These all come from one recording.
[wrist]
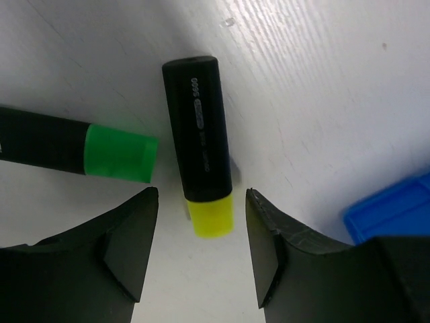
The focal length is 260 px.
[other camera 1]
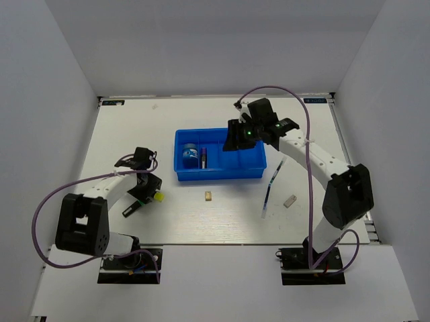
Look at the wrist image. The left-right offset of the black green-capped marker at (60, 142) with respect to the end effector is 0.061 m left.
